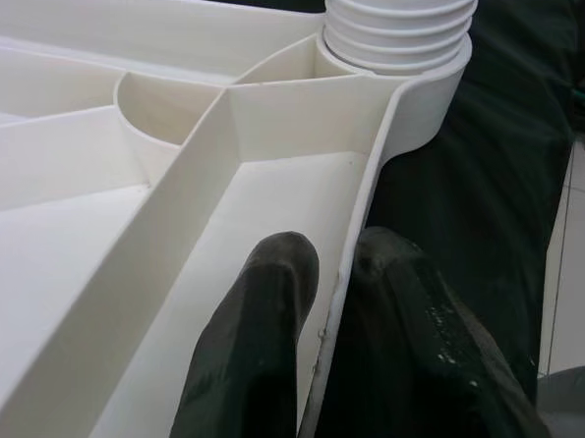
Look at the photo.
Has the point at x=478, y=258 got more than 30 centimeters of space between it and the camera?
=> No
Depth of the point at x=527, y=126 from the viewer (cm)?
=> 19.3 centimeters
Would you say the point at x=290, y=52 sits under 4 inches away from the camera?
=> No
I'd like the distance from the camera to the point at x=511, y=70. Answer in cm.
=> 22.7 centimeters
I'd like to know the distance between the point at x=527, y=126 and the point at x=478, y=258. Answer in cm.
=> 8.8 centimeters
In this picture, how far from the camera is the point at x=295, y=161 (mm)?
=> 183 millimeters
